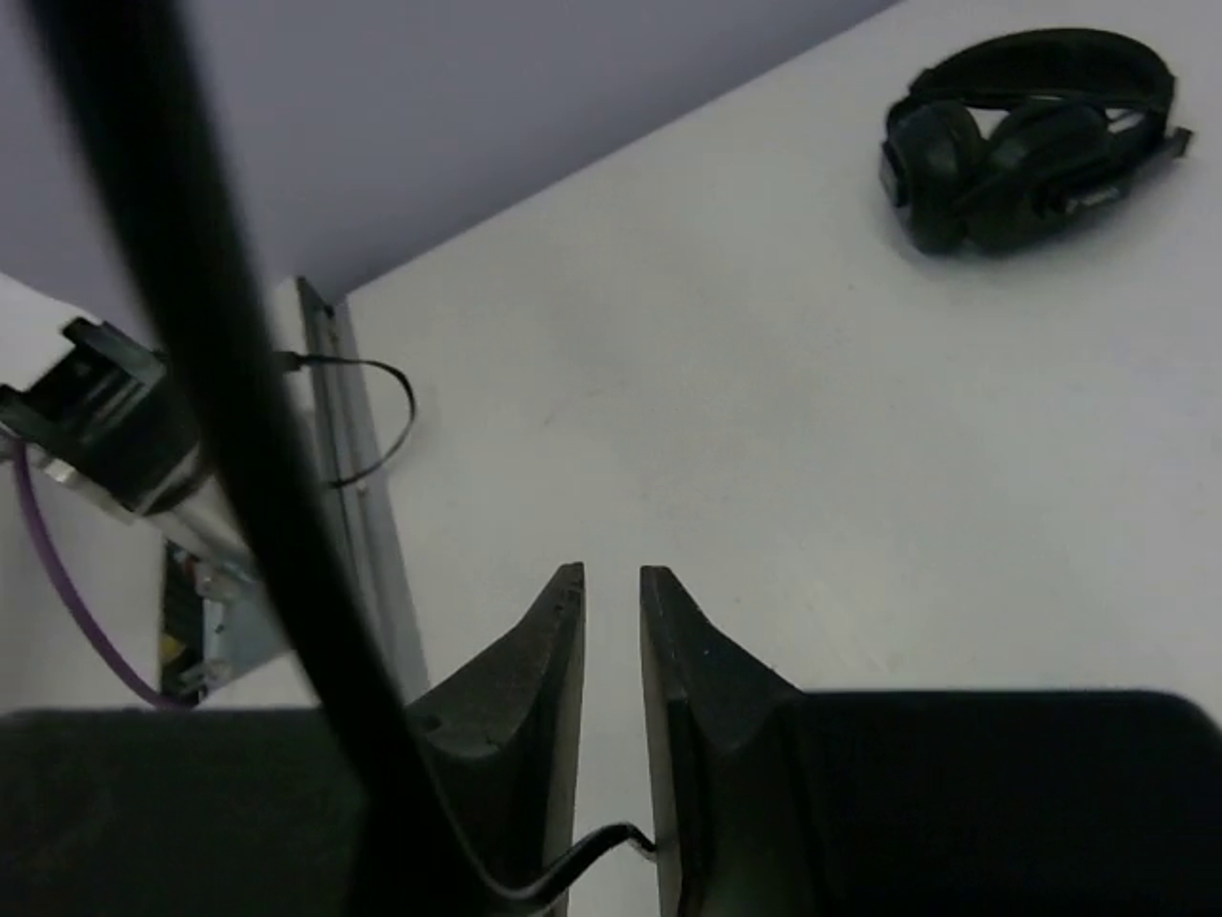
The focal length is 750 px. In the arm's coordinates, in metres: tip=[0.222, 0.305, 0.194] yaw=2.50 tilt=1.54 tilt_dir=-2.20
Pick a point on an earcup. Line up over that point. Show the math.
Earcup: pixel (936, 148)
Going straight down, the gripper lands at: (776, 835)
Gap right in the image ≈ 0.150 m
Gap up in the image ≈ 0.329 m
Image right, in the arm's axes = (cos(yaw), sin(yaw)) = (cos(2.50), sin(2.50)) = (-0.801, 0.598)
Image up, in the arm's axes = (-sin(yaw), cos(yaw)) = (-0.598, -0.801)
Move = gap right · image right + gap up · image up = 0.150 · (-0.801, 0.598) + 0.329 · (-0.598, -0.801) = (-0.317, -0.174) m
Target = tip + move = (0.222, 0.305) + (-0.317, -0.174) = (-0.095, 0.131) m
Distance to move = √((-0.317)² + (-0.174)²) = 0.362 m
Lined up to begin with (within 0.02 m)? 0.362 ≥ 0.02, so no
